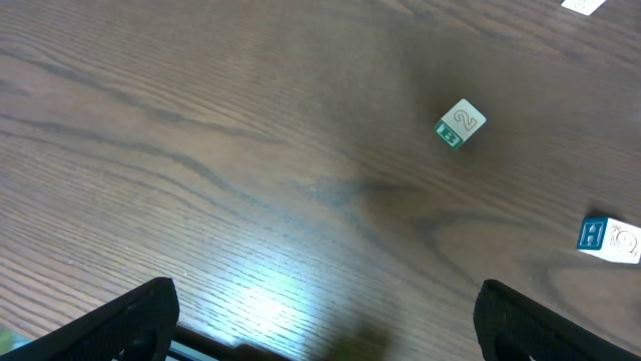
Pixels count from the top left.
How far does the arm still need to advance before the fingertips are even with the blue-marked cube at [609, 239]?
[A] 15.0 cm [B] 8.6 cm
Answer: A
Tell me the sideways distance I'd have to cover to line up with the blue-marked cube at [609, 239].
[A] 24.1 cm to the left [B] 24.1 cm to the right
Answer: B
Is the green-marked cube at [461, 124] leftward or rightward of the gripper?
[A] right [B] left
Answer: A
